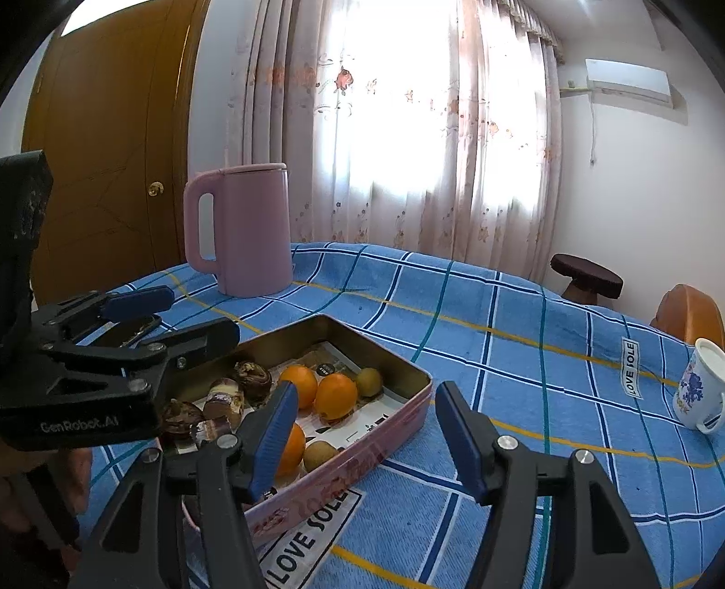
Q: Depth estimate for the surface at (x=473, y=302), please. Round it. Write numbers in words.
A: Thirty-eight centimetres
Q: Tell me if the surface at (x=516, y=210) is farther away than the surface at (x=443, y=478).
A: Yes
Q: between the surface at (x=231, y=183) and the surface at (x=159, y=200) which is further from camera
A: The surface at (x=159, y=200)
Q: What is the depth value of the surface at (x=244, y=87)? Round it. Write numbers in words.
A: Seventy-three centimetres
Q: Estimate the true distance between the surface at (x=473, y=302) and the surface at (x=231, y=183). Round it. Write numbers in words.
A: Forty centimetres
